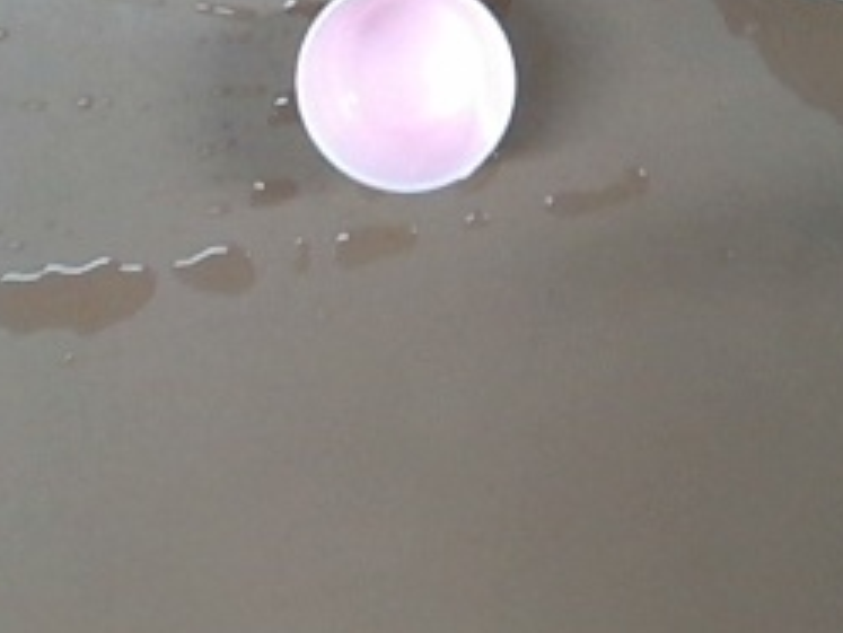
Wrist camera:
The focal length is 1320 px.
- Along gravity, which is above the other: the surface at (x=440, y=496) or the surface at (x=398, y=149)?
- It's the surface at (x=398, y=149).
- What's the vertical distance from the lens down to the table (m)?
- It's 0.548 m up.
